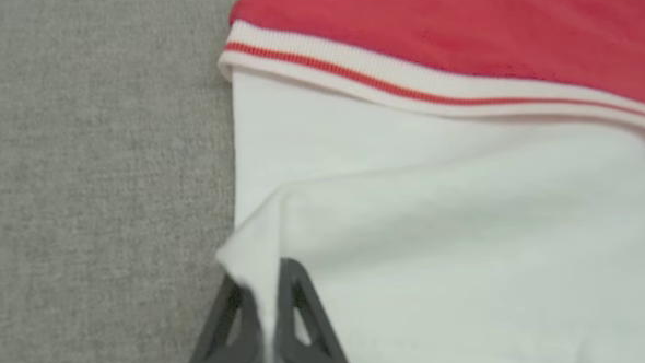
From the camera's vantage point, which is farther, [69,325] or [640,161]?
[640,161]

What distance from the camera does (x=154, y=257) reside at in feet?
0.38

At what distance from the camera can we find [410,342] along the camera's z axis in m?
0.11

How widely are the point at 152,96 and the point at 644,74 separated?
14.3 cm

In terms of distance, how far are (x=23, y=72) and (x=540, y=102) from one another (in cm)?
14.9

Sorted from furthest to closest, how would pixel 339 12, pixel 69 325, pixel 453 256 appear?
pixel 339 12 → pixel 453 256 → pixel 69 325

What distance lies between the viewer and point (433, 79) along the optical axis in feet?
0.54

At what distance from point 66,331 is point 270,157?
6.4 centimetres

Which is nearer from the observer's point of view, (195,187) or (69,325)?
(69,325)

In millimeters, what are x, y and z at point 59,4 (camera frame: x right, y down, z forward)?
(-91, -62, 187)

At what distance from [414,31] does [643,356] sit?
0.11 meters

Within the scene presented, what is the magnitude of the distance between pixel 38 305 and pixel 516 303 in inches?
3.98

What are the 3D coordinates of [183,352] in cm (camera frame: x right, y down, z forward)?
(-2.7, 3.4, 10.3)

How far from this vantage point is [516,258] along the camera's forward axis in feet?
0.41

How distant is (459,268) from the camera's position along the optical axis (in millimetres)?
122

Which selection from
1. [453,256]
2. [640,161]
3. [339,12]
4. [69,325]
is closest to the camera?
[69,325]

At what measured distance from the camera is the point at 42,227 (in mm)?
118

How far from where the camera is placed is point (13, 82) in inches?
6.02

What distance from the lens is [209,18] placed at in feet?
0.62

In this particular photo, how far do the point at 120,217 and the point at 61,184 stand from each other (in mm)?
19

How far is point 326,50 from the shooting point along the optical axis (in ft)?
0.55

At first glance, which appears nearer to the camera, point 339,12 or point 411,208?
point 411,208

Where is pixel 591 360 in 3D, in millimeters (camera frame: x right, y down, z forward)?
(56, 37, 111)
